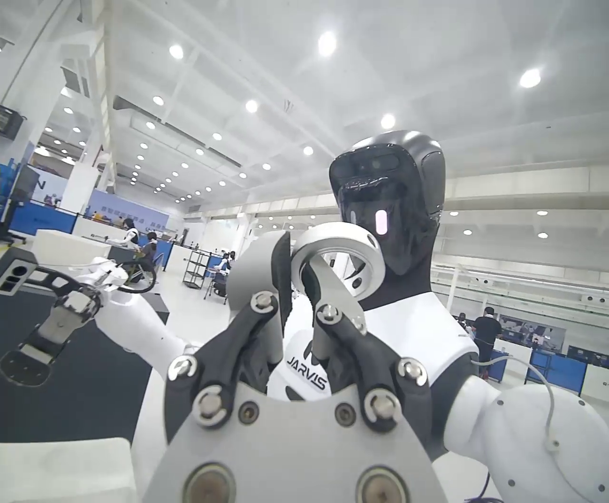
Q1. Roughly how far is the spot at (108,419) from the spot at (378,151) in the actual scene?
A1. Around 155 cm.

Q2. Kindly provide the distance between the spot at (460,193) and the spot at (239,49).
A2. Around 509 cm.

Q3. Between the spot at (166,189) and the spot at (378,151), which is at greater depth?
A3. The spot at (166,189).

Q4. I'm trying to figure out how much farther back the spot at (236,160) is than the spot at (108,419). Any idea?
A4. Around 548 cm.

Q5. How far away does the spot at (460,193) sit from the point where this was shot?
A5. Around 480 cm.

